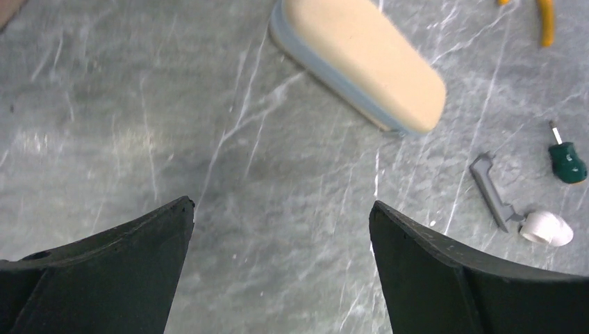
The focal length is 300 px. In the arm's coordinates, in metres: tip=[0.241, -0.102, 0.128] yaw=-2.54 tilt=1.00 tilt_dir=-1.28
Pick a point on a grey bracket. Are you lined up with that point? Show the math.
Grey bracket: pixel (501, 209)
Going straight down, the gripper lands at: (228, 193)
Offset right in the image ~ 0.361 m
Offset up in the image ~ -0.023 m
Image right, in the arm's axes = (cos(yaw), sin(yaw)) = (cos(-2.54), sin(-2.54)) = (-0.824, -0.566)
Image up, in the arm's axes = (-sin(yaw), cos(yaw)) = (0.566, -0.824)
Move = offset right * image right + offset up * image up = 0.361 * (-0.824, -0.566) + (-0.023) * (0.566, -0.824) = (-0.310, -0.185) m
Goal = tip + move = (0.241, -0.102) + (-0.310, -0.185) = (-0.069, -0.287) m
Length of the move = sqrt((-0.310)**2 + (-0.185)**2) = 0.361 m
Lined up (within 0.02 m)? 0.361 >= 0.02, so no
